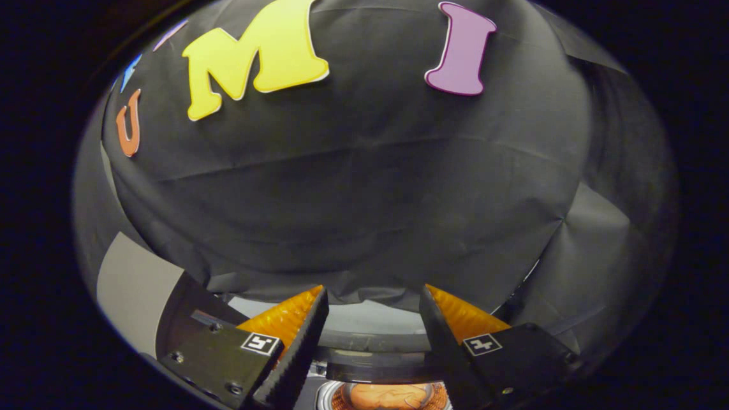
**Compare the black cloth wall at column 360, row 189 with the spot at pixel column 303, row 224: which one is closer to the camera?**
The black cloth wall at column 360, row 189 is closer.

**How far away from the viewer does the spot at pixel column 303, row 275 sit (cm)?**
86.6 cm, roughly.

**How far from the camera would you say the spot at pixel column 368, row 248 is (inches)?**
25.7 in, roughly.

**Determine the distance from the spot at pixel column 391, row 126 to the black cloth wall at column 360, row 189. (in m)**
The distance is about 0.183 m.

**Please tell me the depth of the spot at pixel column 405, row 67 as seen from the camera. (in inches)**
The depth is 11.2 in.

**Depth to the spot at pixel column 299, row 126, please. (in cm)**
About 37.4 cm.

